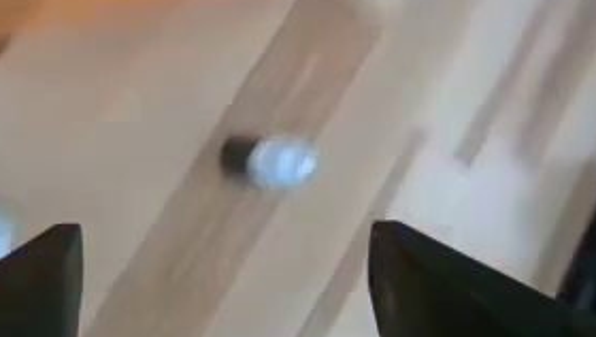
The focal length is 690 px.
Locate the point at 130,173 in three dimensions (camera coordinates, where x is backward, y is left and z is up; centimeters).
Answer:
(-27.1, 6.7, -0.2)

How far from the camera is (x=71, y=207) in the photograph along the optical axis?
258 mm

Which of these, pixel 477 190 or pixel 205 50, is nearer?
pixel 205 50

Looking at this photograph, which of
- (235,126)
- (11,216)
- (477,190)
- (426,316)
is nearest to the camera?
(426,316)

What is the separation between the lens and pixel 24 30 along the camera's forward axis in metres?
0.242

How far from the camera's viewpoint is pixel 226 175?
297 mm

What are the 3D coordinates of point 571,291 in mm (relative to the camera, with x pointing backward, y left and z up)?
(-432, -153, -69)

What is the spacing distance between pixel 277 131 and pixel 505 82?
0.484 ft

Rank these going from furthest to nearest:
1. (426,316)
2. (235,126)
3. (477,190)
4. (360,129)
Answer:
(477,190) → (360,129) → (235,126) → (426,316)

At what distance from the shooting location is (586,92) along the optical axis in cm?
43.5

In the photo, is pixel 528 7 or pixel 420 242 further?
pixel 528 7

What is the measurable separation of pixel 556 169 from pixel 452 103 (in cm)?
9.0

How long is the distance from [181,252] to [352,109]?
0.353 feet

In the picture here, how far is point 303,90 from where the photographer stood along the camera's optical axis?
1.043 ft

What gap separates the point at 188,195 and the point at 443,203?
0.147 m

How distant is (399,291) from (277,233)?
22.0cm

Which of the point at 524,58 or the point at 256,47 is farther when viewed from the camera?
the point at 524,58

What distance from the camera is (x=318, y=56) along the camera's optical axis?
0.321 m

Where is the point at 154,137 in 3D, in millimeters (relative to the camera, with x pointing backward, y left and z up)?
(-276, 59, 13)

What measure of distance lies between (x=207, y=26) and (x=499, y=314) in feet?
0.751

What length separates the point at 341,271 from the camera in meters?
0.338

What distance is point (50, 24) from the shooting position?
0.811 ft

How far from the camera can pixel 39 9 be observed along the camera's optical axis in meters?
0.244
